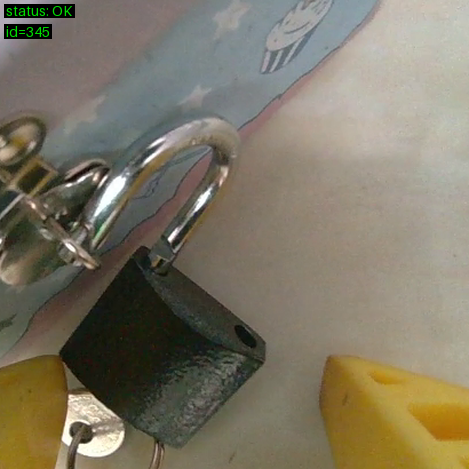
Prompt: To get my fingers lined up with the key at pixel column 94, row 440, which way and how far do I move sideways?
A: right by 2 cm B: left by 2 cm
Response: B

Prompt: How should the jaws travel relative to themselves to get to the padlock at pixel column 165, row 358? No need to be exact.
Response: left by 1 cm; up by 1 cm; back by 1 cm

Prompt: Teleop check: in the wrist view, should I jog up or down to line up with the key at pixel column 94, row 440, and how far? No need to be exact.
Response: down by 2 cm

